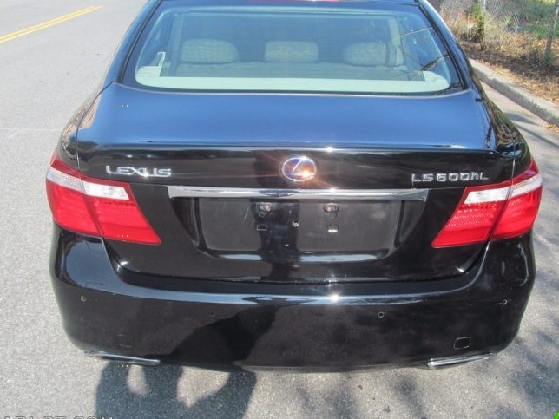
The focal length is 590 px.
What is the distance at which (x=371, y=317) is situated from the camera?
2104 millimetres

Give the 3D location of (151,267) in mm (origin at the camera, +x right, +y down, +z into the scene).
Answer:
(-463, 210, 2142)

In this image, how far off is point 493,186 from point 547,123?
536 cm

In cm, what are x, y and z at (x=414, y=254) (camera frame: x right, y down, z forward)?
(49, 16, 212)

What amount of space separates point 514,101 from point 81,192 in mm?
7058

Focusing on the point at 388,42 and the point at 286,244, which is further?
the point at 388,42

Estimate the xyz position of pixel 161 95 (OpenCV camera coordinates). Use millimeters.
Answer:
(-464, -446, 2298)

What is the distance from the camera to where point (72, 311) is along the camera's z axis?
88.4 inches

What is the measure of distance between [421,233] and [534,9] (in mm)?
13056

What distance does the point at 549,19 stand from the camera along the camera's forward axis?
12.1 metres

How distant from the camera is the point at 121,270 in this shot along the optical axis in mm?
2161

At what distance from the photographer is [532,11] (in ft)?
42.6

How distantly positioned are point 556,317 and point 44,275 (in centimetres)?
293

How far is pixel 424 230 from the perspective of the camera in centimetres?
209

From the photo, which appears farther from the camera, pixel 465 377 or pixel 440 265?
pixel 465 377

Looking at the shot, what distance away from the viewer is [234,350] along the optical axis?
2.17m

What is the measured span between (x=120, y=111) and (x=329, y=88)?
2.74 feet

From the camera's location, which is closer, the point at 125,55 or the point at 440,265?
the point at 440,265

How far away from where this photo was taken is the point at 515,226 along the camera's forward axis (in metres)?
2.19

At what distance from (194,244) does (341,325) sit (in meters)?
0.60

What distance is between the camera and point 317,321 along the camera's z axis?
2.10m
